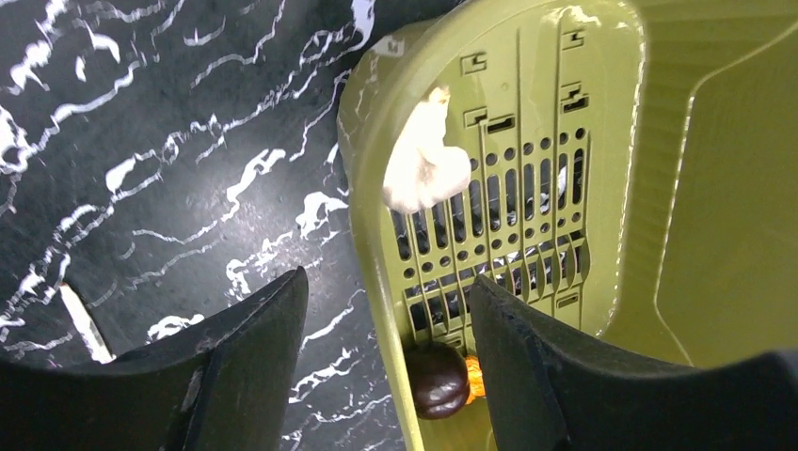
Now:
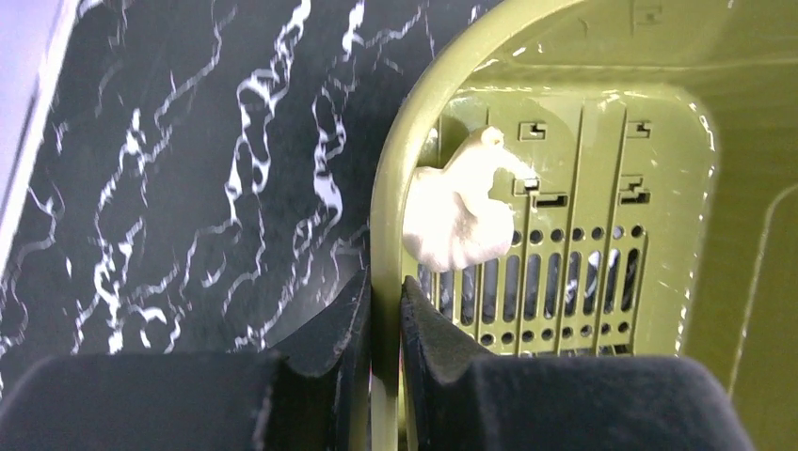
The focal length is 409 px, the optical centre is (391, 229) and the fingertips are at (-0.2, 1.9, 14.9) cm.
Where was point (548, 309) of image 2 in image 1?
[510, 218]
